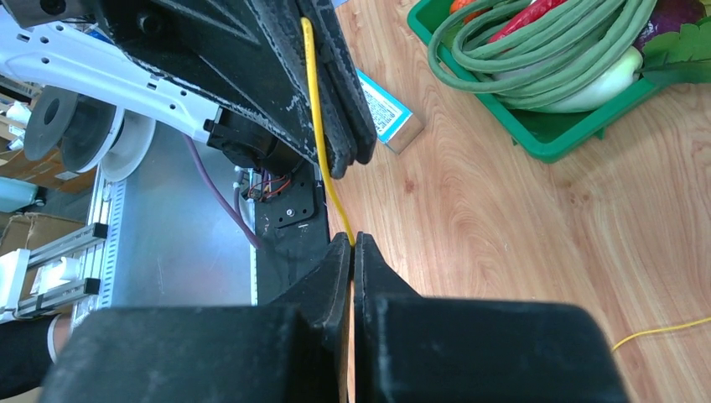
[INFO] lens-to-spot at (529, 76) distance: 30.5cm.
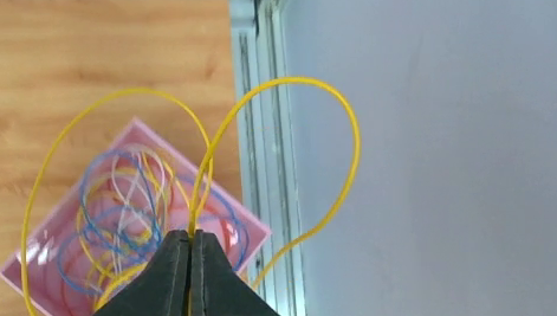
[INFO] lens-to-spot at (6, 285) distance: 42.2cm.
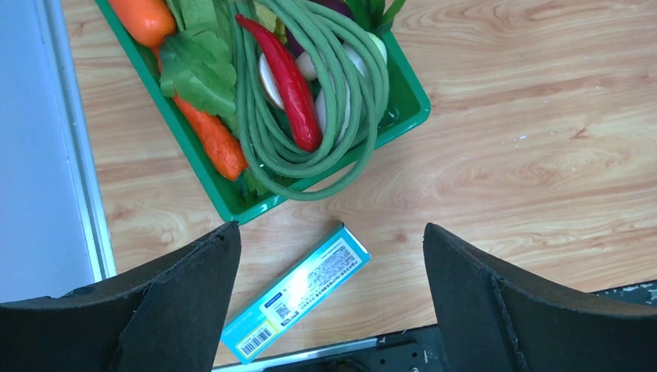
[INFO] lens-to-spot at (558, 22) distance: 41.3cm.
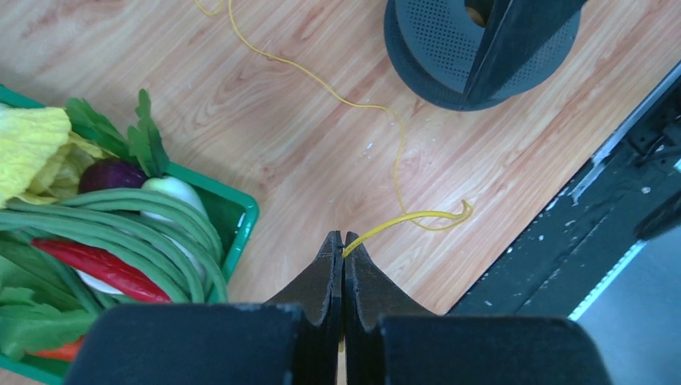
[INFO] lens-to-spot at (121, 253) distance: 30.2cm.
